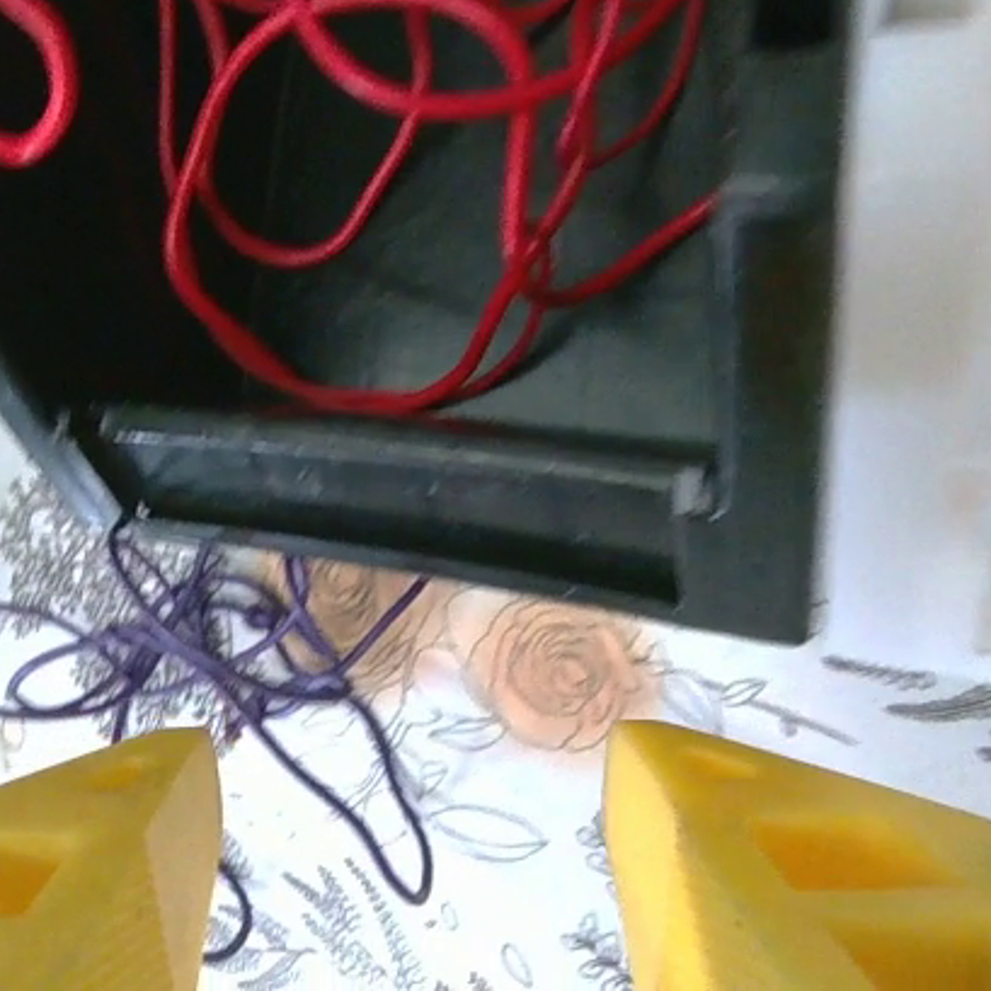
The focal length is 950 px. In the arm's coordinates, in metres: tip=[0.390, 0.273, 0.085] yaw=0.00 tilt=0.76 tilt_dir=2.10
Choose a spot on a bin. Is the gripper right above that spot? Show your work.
Bin: at (417, 485)
Going straight down, the gripper lands at: (591, 698)
Error right in the image ≈ -0.010 m
Error up in the image ≈ 0.031 m
Image right, in the arm's axes = (cos(yaw), sin(yaw)) = (cos(0.00), sin(0.00)) = (1.000, 0.000)
Image up, in the arm's axes = (-sin(yaw), cos(yaw)) = (0.000, 1.000)
Move = error right × image right + error up × image up = -0.010 × (1.000, 0.000) + 0.031 × (0.000, 1.000) = (-0.010, 0.031) m
Target = tip + move = (0.390, 0.273) + (-0.010, 0.031) = (0.380, 0.304) m
Length of the move = √((-0.010)² + 0.031²) = 0.033 m
Lined up (within 0.02 m)? 0.033 ≥ 0.02, so no
